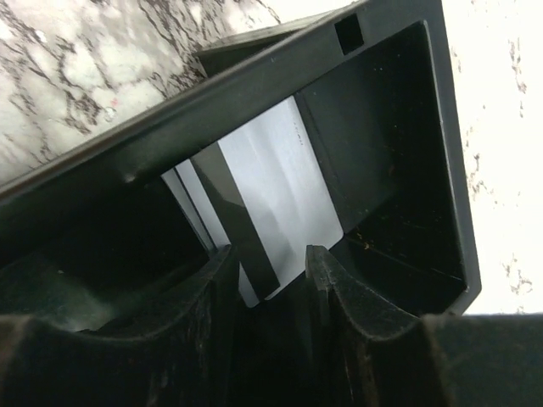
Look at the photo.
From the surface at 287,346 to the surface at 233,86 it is 11.6cm.
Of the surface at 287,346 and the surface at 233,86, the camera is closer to the surface at 233,86.
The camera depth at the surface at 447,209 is 12.2cm.
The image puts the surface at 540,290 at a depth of 40.1cm.
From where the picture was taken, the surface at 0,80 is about 11.2cm away.
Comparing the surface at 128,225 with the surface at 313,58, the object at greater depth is the surface at 128,225.
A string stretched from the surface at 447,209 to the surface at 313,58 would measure 7.6cm.
